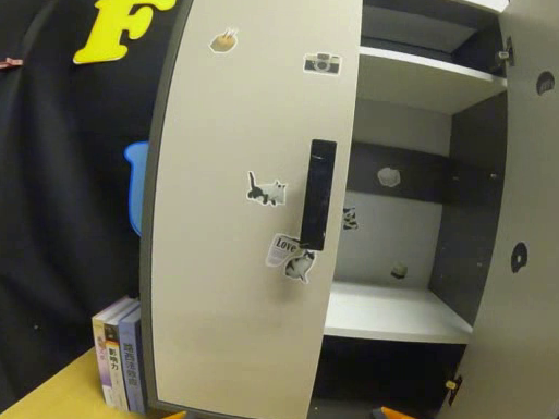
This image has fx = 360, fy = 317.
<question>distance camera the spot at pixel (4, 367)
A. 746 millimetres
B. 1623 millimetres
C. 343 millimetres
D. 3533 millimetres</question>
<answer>A.</answer>
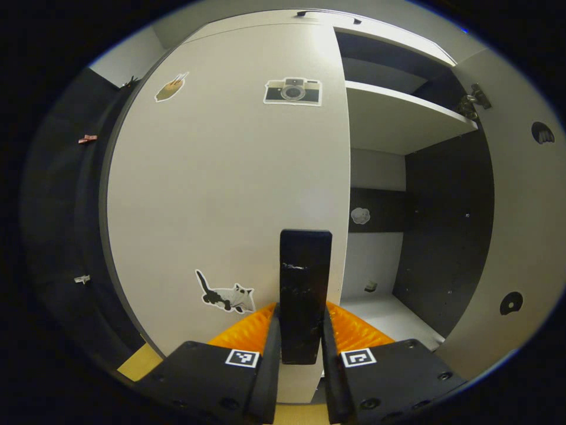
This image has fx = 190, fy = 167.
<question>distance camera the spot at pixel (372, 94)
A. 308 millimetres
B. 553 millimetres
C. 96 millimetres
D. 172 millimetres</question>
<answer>D.</answer>
